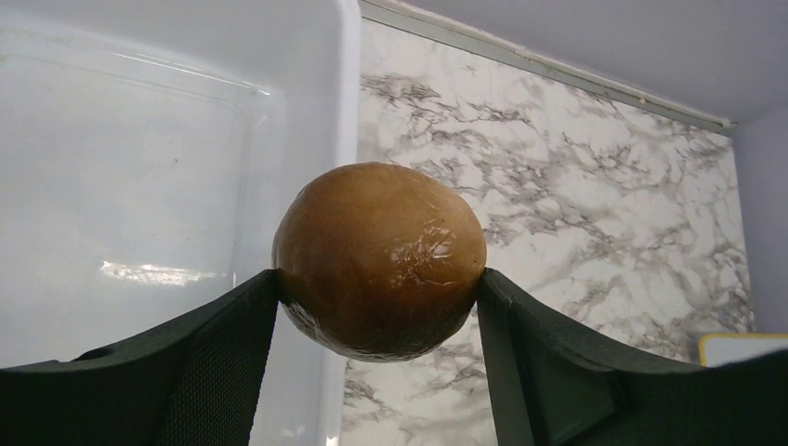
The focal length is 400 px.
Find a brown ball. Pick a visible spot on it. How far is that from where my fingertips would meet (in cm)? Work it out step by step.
Where the fingertips would meet: pixel (377, 278), depth ≈ 14.9 cm
Brown ball: pixel (381, 248), depth ≈ 11.7 cm
Ahead = object depth − fingertip depth = 11.7 − 14.9 = -3.2 cm
Right of the fingertips ≈ 0.3 cm
Down from the fingertips ≈ -1.3 cm
Distance = √(ahead² + right² + down²) = √((-3.2)² + 0.3² + (-1.3)²) = 3.5 cm
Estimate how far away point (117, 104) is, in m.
0.337
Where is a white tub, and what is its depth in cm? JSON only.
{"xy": [178, 101], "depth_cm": 35.8}
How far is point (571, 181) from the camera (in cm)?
56.5
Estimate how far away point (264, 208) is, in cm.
37.9
